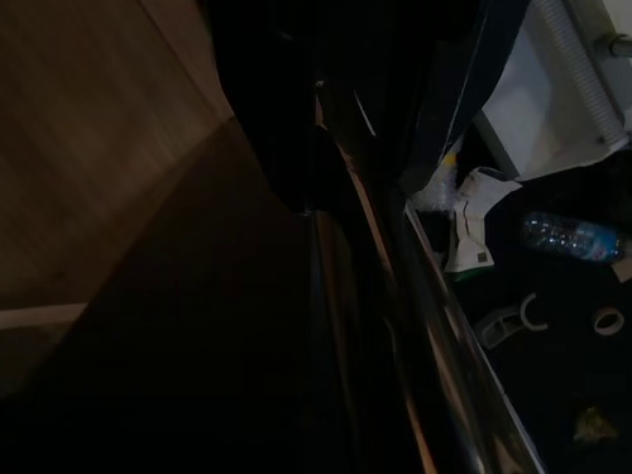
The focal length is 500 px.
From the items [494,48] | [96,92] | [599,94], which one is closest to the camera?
[494,48]

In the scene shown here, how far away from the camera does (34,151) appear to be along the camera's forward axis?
2.705ft

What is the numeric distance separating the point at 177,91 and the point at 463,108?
2.545ft

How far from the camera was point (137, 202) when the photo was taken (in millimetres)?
850

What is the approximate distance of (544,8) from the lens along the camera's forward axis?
603mm

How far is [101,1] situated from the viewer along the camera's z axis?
0.745 metres

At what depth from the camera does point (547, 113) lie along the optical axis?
0.689 metres

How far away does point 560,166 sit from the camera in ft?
2.346

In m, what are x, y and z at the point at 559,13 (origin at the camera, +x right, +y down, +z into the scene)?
(0.278, -0.256, 0.607)

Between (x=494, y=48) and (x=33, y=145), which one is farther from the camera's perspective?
(x=33, y=145)

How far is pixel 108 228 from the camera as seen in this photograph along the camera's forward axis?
2.837ft

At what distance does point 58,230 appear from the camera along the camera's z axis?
0.866 metres

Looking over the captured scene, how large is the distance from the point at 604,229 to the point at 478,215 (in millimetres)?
194

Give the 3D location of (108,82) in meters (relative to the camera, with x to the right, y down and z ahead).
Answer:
(-0.319, -0.236, 0.788)

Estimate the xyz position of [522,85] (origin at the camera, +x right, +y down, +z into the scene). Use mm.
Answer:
(267, -197, 684)

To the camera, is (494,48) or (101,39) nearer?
(494,48)

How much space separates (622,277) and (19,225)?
1.024 m

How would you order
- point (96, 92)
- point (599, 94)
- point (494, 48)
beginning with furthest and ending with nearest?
point (96, 92)
point (599, 94)
point (494, 48)

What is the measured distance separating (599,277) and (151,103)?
788 millimetres

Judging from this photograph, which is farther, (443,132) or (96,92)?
(96,92)

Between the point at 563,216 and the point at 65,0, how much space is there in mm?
817

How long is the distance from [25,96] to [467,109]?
2.919ft

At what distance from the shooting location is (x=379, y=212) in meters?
0.076
